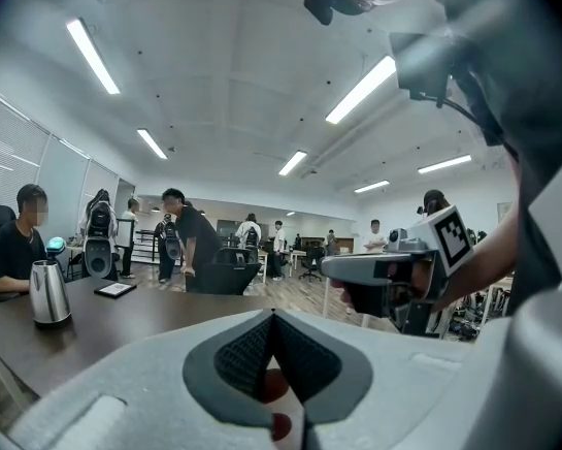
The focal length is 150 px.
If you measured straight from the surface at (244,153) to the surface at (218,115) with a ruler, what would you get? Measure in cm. The distance is about 168 cm.
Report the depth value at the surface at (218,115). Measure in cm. Its depth is about 309 cm.
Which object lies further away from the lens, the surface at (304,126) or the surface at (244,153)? Looks like the surface at (244,153).
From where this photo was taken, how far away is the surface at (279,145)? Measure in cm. Looks like 411 cm.
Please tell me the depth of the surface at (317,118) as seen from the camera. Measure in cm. The depth is 300 cm.
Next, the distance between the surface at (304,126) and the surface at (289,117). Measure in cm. Close to 43 cm.
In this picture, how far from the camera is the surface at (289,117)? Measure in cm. The depth is 310 cm.
